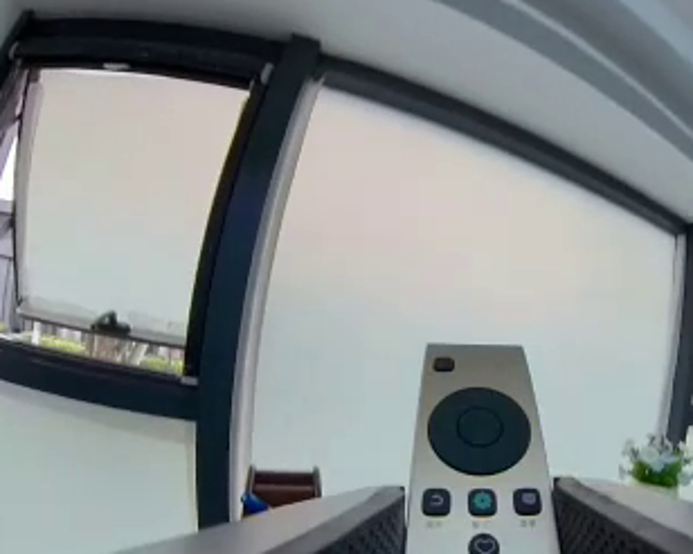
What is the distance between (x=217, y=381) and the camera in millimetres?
728

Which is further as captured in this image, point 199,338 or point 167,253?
point 167,253

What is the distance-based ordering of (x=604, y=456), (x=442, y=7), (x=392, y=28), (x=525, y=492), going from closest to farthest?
1. (x=525, y=492)
2. (x=442, y=7)
3. (x=392, y=28)
4. (x=604, y=456)

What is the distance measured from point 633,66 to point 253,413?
55.09 inches

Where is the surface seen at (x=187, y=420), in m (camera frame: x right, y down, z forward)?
(-0.363, 0.296, 0.735)

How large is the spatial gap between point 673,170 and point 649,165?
88 mm

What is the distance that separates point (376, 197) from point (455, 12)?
1.549ft

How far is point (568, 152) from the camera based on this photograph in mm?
941

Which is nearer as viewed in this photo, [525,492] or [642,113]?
[525,492]

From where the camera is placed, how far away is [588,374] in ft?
2.952

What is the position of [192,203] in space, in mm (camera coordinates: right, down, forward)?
(-390, -184, 892)

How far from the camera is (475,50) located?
0.709 m

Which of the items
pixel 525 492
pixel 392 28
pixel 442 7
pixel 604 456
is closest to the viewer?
pixel 525 492

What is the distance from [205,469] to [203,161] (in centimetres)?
72.4

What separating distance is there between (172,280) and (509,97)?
0.984 metres

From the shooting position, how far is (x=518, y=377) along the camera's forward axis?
11.0 centimetres

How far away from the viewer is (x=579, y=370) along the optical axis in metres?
0.898

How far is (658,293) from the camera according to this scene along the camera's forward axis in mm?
979

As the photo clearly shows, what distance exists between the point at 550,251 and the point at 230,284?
2.943 feet

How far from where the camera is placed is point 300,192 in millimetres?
883

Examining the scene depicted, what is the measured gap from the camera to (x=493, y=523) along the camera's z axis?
0.259ft

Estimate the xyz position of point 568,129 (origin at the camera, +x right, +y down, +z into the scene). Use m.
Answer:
(0.619, -0.472, 0.840)

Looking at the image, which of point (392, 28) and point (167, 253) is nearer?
point (392, 28)
